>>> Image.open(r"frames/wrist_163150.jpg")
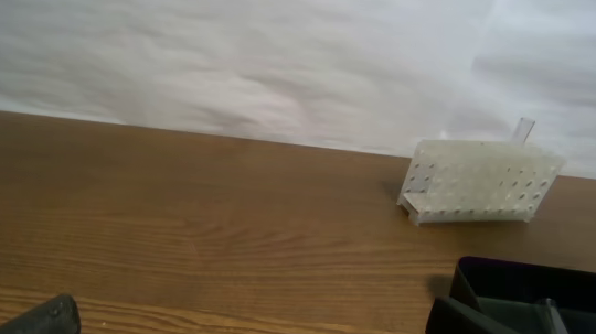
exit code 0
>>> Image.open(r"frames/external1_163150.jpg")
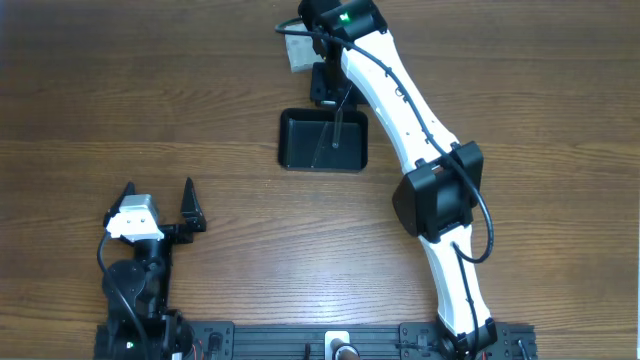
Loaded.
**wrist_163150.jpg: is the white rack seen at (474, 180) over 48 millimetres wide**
yes

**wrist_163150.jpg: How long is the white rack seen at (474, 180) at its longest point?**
177 millimetres

